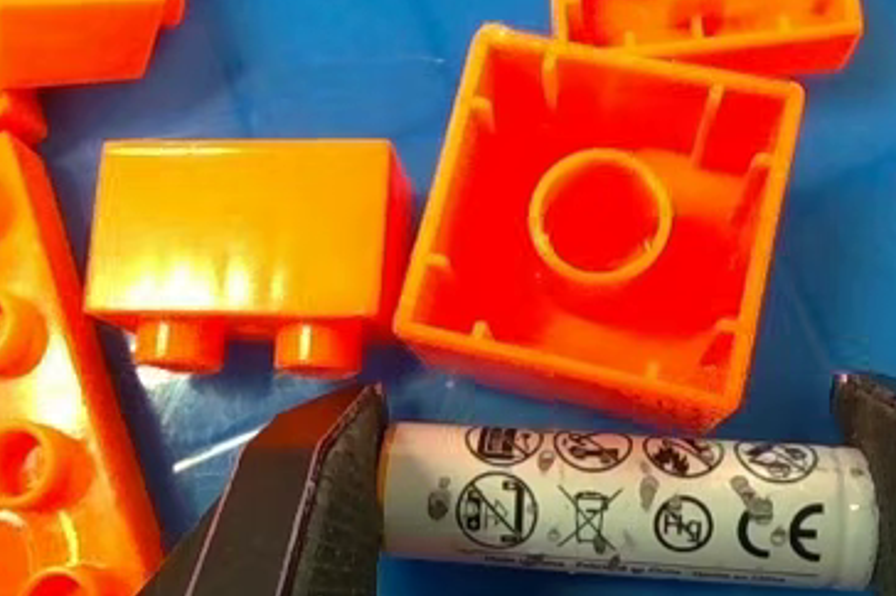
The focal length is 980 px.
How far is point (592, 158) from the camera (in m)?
0.098
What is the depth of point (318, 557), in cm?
7.3
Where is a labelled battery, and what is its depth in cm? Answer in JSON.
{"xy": [766, 513], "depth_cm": 9.4}
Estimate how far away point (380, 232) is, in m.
0.102
